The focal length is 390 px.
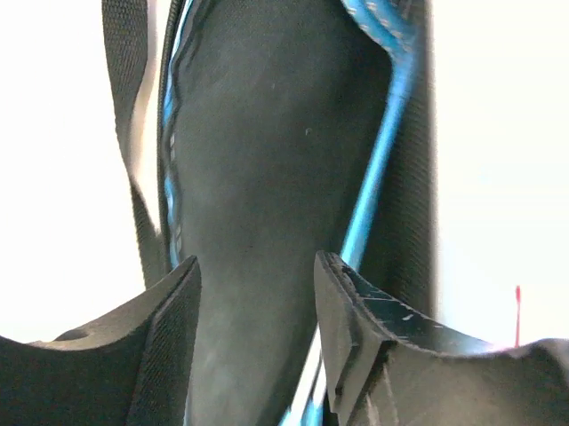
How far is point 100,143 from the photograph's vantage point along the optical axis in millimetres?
180

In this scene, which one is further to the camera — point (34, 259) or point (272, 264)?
point (272, 264)

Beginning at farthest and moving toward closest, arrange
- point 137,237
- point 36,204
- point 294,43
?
point 294,43, point 137,237, point 36,204

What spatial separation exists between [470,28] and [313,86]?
3.97 inches

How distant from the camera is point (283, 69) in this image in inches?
9.02

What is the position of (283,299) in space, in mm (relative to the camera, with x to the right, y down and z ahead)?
(-1, 57, 253)

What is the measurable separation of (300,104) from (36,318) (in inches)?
7.33

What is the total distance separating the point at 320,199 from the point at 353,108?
0.200 ft

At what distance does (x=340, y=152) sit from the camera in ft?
0.816

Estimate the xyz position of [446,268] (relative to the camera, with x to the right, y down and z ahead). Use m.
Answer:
(0.115, 0.040, 0.279)

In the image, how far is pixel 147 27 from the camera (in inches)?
7.46

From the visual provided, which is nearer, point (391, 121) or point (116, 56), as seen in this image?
point (116, 56)

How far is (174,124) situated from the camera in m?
0.213

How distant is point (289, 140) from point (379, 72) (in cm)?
7.2

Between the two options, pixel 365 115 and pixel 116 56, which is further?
pixel 365 115

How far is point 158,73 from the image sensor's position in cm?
20.1

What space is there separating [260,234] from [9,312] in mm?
139

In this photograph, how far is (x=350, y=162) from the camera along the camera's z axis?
0.251m

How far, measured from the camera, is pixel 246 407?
0.845 feet

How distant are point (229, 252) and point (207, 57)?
0.116 meters

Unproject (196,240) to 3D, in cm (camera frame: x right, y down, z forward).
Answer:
(-5.3, 1.6, 23.1)

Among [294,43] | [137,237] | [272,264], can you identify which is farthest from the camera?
[272,264]

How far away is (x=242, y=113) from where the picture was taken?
0.226m
